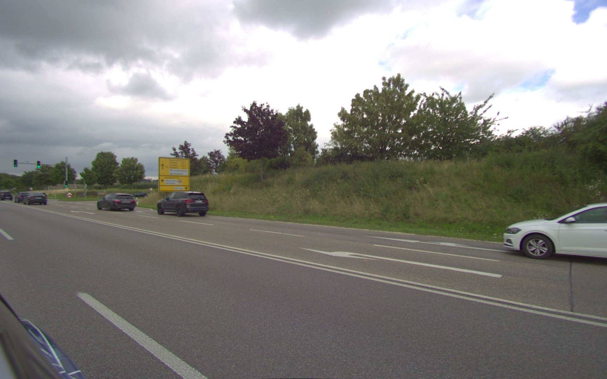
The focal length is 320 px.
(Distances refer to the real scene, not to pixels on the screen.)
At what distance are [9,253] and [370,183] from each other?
17.9 metres

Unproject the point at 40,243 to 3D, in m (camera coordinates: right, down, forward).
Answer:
(-7.48, 1.55, 9.12)

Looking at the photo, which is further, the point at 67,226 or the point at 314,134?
the point at 314,134

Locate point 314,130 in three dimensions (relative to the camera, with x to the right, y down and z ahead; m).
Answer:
(2.01, -7.31, 41.30)

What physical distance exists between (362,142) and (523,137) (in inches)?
461

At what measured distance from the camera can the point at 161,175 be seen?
3644cm

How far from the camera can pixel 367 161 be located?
28.7 metres

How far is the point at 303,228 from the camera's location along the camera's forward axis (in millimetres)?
14769

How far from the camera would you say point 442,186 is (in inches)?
714

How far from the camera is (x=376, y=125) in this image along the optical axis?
2733 cm

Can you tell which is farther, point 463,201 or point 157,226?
point 463,201

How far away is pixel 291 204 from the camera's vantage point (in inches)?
921

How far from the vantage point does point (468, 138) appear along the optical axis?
909 inches

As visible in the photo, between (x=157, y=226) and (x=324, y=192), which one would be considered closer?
(x=157, y=226)

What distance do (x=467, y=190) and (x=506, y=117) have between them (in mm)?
10525

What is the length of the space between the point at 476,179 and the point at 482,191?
43.5 inches

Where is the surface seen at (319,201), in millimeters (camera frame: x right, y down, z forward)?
(1409, 893, 21307)

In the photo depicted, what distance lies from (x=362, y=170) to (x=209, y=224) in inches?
465

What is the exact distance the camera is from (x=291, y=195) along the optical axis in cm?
2511

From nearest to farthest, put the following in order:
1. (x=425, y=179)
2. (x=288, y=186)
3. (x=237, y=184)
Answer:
(x=425, y=179)
(x=288, y=186)
(x=237, y=184)

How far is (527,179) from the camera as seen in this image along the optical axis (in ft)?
50.3

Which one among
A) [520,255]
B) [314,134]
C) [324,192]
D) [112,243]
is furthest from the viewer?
[314,134]

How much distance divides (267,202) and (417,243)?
650 inches
